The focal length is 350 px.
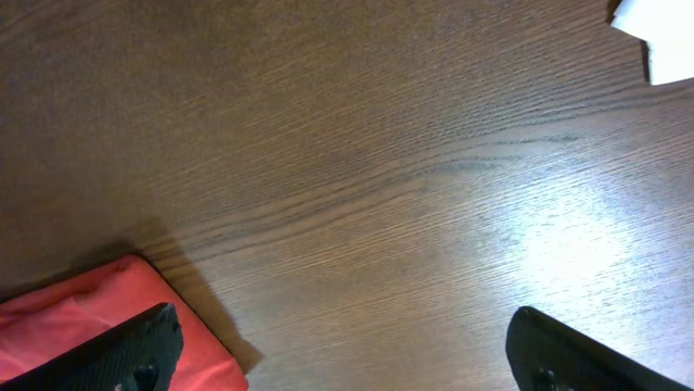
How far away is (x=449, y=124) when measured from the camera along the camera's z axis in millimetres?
219

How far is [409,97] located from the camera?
21.4cm

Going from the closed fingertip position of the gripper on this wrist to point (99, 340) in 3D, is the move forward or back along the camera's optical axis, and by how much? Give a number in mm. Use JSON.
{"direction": "back", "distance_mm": 26}

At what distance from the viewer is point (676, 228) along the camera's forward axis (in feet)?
0.78

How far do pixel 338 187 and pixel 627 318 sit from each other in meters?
0.24

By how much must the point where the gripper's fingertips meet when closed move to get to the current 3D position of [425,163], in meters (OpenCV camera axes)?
(0.053, -0.055, 0.134)

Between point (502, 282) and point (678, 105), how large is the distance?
0.502 ft

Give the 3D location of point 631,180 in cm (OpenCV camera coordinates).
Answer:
(18.8, -0.9, 22.7)

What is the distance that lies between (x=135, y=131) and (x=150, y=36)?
61 millimetres

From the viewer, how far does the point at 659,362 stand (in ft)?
0.92

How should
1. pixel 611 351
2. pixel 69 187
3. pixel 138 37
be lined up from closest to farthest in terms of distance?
pixel 611 351 < pixel 138 37 < pixel 69 187

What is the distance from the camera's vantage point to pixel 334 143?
0.745 feet

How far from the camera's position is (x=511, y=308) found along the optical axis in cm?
26.8

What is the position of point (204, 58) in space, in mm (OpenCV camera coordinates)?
(-84, -82, 211)

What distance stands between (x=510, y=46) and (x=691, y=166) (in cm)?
14.4

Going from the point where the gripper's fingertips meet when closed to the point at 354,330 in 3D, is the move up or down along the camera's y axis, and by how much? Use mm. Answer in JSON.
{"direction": "down", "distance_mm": 75}

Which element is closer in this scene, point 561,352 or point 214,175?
point 561,352

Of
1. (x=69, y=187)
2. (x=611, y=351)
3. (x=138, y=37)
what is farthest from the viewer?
(x=69, y=187)

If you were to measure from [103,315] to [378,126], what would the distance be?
0.24m

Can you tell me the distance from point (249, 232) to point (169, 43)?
13.1 centimetres

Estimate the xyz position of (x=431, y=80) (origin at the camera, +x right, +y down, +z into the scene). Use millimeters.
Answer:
(52, -68, 210)

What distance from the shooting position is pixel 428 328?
0.912 feet

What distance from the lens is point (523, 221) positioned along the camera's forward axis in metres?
0.24

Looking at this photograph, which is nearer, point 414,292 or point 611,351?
point 611,351

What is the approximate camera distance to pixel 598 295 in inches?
10.26

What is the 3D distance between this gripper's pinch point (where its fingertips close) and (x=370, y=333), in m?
0.20
